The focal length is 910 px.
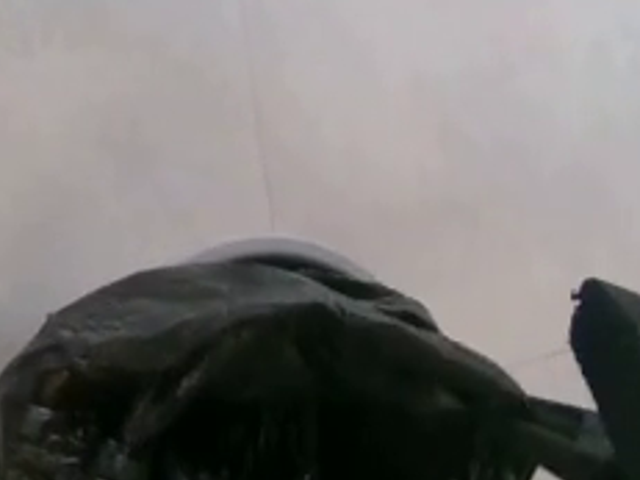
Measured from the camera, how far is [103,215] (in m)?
0.65

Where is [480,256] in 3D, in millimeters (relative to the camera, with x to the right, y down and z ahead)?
(149, 18, 903)

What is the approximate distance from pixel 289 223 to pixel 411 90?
0.616ft

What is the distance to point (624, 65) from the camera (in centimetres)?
106.2

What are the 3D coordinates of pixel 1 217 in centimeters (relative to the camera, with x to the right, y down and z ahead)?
(-22.0, -1.7, 60.3)

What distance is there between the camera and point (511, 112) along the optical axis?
941mm

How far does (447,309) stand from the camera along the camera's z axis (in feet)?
2.85

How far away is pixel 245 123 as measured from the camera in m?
0.74

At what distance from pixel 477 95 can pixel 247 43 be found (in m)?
0.27

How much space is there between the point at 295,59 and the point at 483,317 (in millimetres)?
313

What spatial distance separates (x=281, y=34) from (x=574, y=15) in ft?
1.26

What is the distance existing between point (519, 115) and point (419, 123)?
13.8 cm

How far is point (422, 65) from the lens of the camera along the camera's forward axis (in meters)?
0.87

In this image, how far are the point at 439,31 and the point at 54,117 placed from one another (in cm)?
39.8

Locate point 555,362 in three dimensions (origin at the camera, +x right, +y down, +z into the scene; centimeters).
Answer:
(23.5, 12.7, 96.5)

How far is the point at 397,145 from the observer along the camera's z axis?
84.1cm

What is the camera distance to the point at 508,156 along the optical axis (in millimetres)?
935

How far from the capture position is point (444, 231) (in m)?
0.87
